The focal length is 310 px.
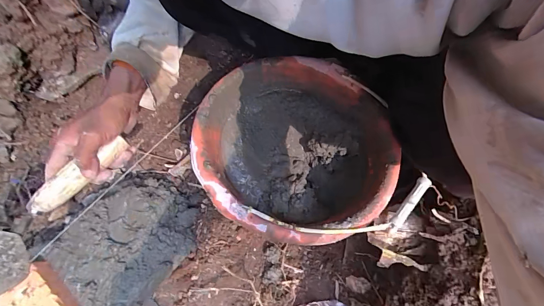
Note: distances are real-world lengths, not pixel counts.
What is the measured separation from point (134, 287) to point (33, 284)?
0.504 ft

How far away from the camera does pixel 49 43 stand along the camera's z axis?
494mm

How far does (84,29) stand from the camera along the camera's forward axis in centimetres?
52.9

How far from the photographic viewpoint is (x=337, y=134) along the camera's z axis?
20.14 inches

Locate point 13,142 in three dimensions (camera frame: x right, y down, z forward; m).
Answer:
(-0.472, -0.020, 0.566)

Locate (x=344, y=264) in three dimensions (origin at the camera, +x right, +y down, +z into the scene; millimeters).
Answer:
(124, 189, 527)

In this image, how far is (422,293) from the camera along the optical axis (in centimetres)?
36.9

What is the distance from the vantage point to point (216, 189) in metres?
0.414

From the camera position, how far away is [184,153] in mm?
646

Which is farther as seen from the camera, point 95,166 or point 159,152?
point 159,152

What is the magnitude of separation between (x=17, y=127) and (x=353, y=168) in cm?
60.6

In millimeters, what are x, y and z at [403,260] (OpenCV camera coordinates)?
(159, 130, 373)

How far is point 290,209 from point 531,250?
1.177 ft

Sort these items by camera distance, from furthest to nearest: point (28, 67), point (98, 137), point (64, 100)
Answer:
point (64, 100), point (28, 67), point (98, 137)

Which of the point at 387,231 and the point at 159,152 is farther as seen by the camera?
the point at 159,152

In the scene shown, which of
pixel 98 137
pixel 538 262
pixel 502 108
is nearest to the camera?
pixel 538 262

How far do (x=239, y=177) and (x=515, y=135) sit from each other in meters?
0.396

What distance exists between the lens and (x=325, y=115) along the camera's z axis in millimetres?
519

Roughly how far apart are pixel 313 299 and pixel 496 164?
1.435 ft

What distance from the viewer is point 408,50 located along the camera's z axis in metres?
0.222

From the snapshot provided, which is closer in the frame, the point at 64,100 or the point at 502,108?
the point at 502,108

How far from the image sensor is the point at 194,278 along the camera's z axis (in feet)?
1.801

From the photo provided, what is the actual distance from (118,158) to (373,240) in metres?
0.357
